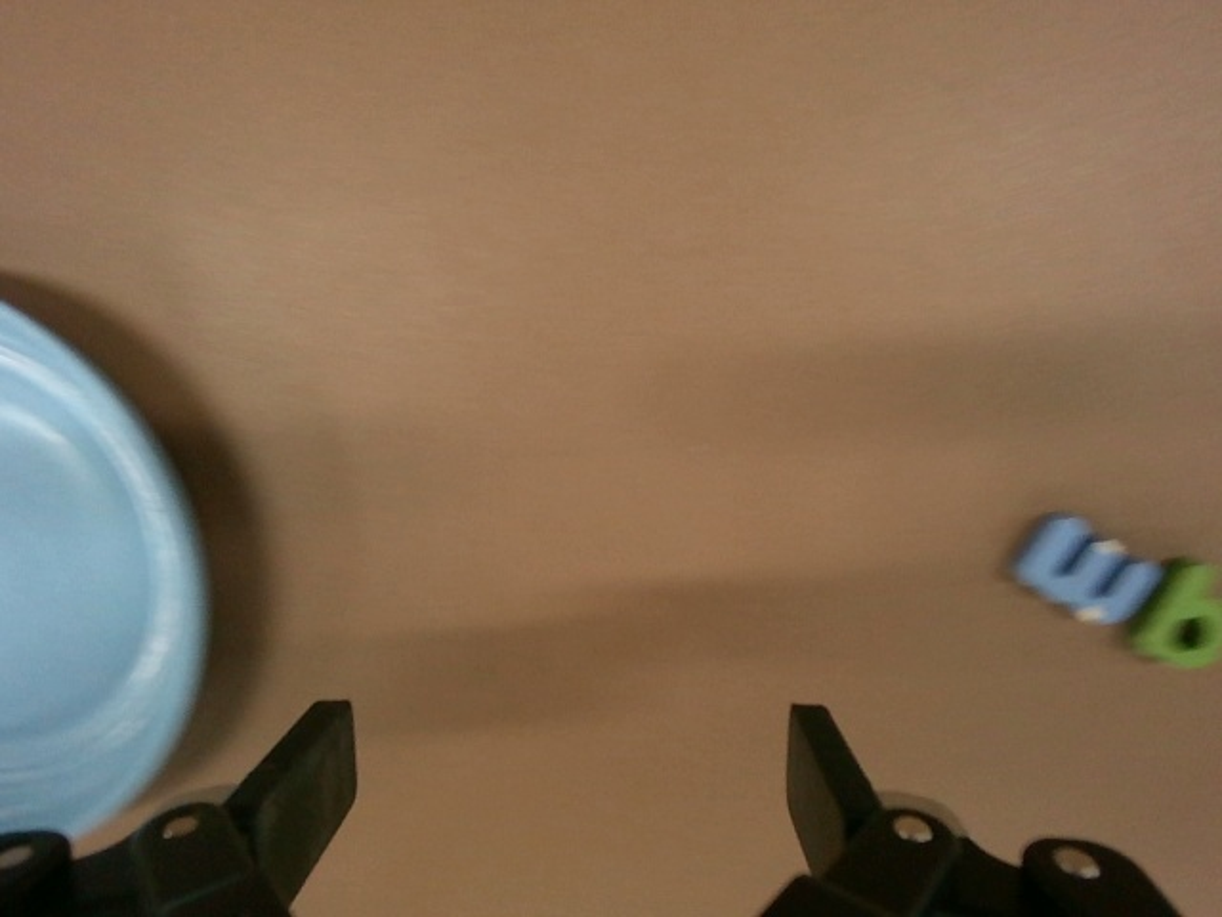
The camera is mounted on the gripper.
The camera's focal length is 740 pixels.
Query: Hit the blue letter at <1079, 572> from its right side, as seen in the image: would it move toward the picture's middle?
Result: yes
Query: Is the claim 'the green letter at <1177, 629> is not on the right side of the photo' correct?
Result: no
